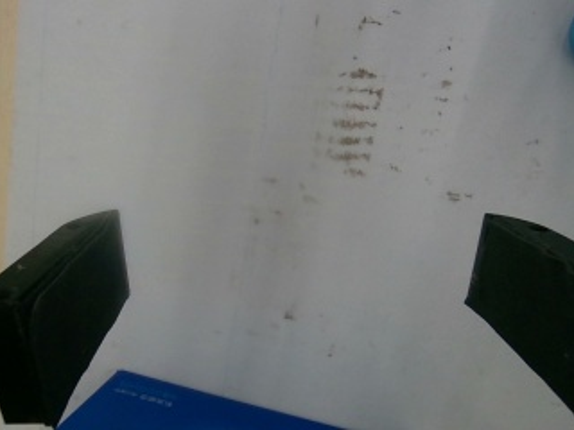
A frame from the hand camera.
Work out how far the spot at pixel (164,120) is from the camera's viewpoint. Measure in metres. Format: JSON

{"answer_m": 0.284}

Could you work out the distance between the spot at pixel (164,120) and the spot at pixel (146,393) (metres)? Format: JSON

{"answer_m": 0.210}

Tell me the distance from the viewpoint to the spot at pixel (458,196). Measure in metres. Format: JSON

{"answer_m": 0.273}

So how far away from us is the spot at pixel (474,119) in this picture (metres)? Format: JSON

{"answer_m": 0.266}

what is distance between the spot at pixel (458,196) and the spot at pixel (474,119)
Measure in metres. Format: JSON

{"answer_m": 0.052}

Compute the depth of the spot at pixel (146,393) in camera coordinates. Measure in metres. Format: JSON

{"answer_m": 0.293}

I'd like the distance from the camera to the spot at pixel (121,40). Measure in metres. Format: JSON

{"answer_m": 0.279}

In this picture, how far from the camera is the spot at pixel (549,20) (metres)? Format: JSON

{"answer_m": 0.254}

